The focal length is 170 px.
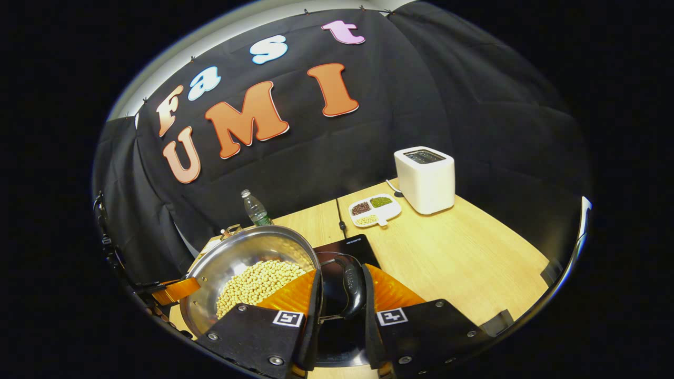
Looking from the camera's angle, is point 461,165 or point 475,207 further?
point 461,165

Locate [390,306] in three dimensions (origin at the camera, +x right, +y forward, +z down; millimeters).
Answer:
(31, 73, 74)

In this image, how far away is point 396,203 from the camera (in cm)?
53.4

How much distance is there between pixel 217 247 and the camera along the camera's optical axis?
0.791ft

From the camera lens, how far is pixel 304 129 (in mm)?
682

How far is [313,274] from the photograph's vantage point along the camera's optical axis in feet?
0.417

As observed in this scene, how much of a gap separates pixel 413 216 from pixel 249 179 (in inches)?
28.69

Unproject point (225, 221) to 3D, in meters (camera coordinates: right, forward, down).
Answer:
(-0.655, 0.798, 0.185)

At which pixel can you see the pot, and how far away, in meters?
(247, 258), 0.255 meters

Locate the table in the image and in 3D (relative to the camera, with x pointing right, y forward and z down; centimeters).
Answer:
(463, 252), at (27.2, 26.4, 14.5)

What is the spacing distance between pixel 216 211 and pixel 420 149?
1049mm

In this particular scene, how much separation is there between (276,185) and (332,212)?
1.081 ft

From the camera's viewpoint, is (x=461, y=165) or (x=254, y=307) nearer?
(x=254, y=307)

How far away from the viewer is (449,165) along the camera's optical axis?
34.4 cm

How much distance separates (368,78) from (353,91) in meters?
0.114

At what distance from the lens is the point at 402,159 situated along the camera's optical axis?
473 mm

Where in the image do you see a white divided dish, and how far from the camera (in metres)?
[376, 209], 0.545 metres

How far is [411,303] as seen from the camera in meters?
0.072

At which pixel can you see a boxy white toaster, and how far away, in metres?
[425,179], 0.376 metres

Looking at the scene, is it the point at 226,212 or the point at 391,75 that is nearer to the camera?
the point at 391,75

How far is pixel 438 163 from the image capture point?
356mm
